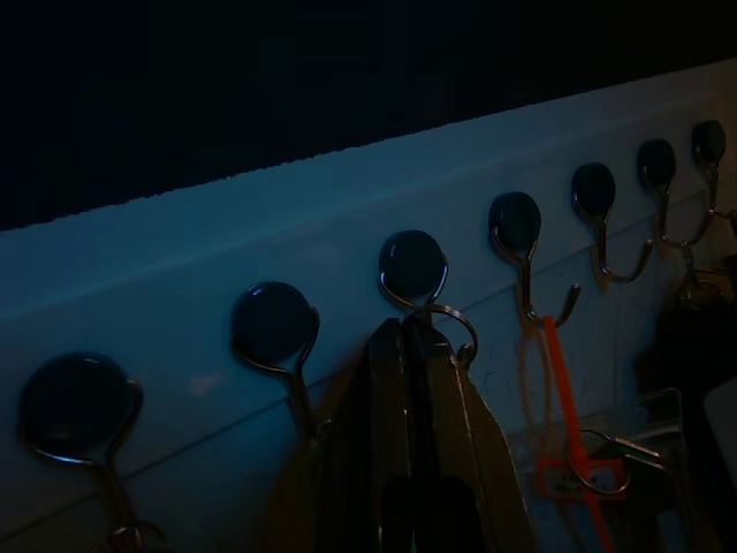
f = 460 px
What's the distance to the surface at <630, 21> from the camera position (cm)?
18.3 centimeters from the camera.
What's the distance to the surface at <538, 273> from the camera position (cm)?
15.5 centimeters from the camera.
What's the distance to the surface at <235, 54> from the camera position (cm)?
11.3 centimeters from the camera.
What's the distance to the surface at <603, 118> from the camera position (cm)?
17.3 centimeters from the camera.
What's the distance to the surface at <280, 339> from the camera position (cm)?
10.9 centimeters from the camera.
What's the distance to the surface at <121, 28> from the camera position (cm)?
10.1 centimeters from the camera.
